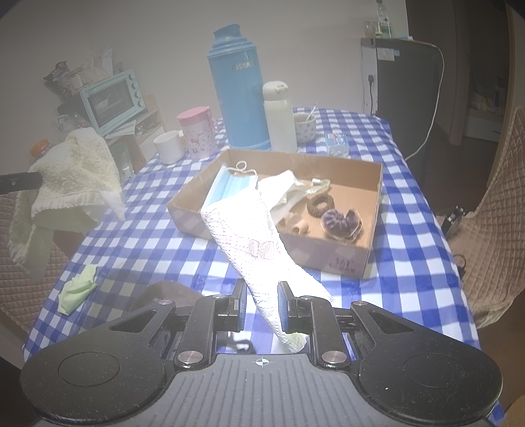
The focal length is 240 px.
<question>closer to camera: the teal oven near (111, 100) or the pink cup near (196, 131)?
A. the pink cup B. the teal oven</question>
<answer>A</answer>
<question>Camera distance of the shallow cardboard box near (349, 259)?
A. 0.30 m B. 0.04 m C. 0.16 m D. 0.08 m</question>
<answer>A</answer>
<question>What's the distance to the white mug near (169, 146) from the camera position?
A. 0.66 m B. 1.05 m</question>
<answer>A</answer>
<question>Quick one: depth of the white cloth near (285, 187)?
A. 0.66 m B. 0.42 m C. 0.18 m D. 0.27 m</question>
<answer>B</answer>
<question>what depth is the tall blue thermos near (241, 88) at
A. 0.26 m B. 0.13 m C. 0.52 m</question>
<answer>C</answer>
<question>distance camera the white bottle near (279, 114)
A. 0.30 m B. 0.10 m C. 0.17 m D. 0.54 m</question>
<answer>D</answer>
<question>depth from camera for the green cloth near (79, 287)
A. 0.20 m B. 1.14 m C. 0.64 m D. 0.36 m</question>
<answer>D</answer>
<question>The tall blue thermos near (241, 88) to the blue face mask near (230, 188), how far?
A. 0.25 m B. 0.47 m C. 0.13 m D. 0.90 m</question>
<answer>A</answer>
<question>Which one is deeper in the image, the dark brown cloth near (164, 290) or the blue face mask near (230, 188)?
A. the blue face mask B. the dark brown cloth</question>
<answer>A</answer>
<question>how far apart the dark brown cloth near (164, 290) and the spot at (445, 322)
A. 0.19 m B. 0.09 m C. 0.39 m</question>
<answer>C</answer>
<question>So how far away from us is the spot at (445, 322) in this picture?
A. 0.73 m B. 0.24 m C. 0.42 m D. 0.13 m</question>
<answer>B</answer>
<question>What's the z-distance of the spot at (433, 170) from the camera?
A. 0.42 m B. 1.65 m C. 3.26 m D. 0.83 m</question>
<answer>B</answer>
